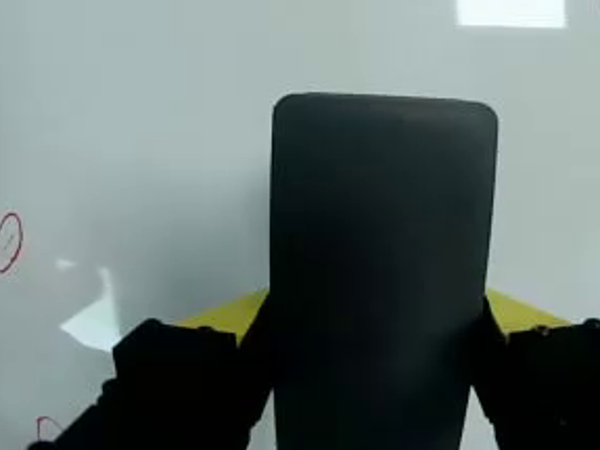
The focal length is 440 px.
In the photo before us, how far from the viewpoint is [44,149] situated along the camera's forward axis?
0.678 ft

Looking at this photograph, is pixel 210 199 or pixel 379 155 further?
pixel 210 199

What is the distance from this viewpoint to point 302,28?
0.563 ft

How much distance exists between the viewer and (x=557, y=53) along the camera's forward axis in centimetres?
15.6

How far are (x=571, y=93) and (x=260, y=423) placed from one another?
224 mm

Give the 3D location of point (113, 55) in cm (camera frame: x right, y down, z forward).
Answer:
(-9.3, -7.6, 18.8)

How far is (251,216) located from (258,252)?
0.016m

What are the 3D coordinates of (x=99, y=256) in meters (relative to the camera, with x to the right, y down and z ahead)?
(-0.105, 0.020, 0.214)

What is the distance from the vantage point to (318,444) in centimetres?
10.7

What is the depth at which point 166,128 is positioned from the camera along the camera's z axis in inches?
7.55

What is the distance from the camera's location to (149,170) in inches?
7.79

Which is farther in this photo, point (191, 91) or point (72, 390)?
point (72, 390)

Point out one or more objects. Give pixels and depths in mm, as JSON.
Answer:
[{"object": "eraser", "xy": [385, 258], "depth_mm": 101}]

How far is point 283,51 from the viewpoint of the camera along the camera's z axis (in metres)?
0.175

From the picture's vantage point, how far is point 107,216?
208mm

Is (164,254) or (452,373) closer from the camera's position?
(452,373)

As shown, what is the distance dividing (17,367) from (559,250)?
1.098 feet

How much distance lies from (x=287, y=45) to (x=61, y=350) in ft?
0.722
